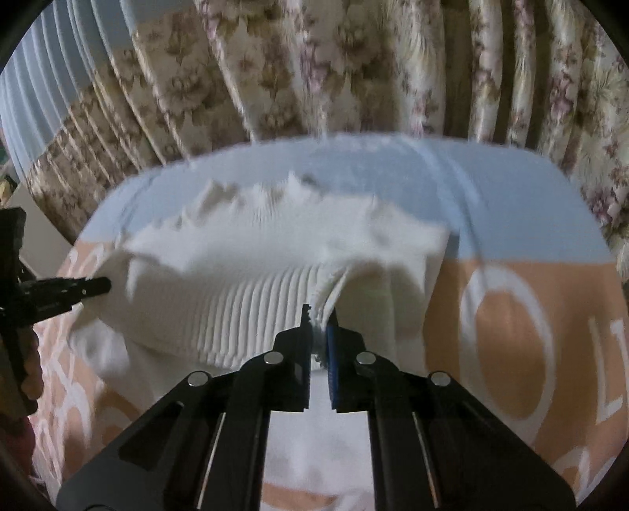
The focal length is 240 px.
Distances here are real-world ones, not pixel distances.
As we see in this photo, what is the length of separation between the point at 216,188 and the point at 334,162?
6.49 inches

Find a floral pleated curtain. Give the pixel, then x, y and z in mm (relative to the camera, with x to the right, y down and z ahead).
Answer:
(354, 71), at (83, -377, 401)

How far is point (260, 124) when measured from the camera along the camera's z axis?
1.825ft

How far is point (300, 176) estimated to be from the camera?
307 mm

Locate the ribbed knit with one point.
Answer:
(275, 282)

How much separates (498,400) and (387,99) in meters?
0.58

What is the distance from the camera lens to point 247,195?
0.29 metres

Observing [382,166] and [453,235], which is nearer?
[453,235]

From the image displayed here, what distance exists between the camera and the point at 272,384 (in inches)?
2.69

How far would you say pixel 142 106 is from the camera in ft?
1.67

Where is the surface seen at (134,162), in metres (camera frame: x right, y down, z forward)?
(-0.668, -0.331, 0.673)

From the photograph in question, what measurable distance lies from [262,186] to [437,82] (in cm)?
37.6

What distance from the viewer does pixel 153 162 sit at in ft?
2.21

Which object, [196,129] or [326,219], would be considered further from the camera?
[196,129]

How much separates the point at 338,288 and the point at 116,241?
35.7 cm

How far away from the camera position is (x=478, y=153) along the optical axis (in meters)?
0.27

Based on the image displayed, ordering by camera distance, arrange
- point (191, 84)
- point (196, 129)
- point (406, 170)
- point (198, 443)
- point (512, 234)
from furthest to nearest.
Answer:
point (196, 129) → point (191, 84) → point (406, 170) → point (512, 234) → point (198, 443)

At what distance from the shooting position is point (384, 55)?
1.239 ft

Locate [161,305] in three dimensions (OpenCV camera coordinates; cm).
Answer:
(-13.1, 4.6, 17.4)
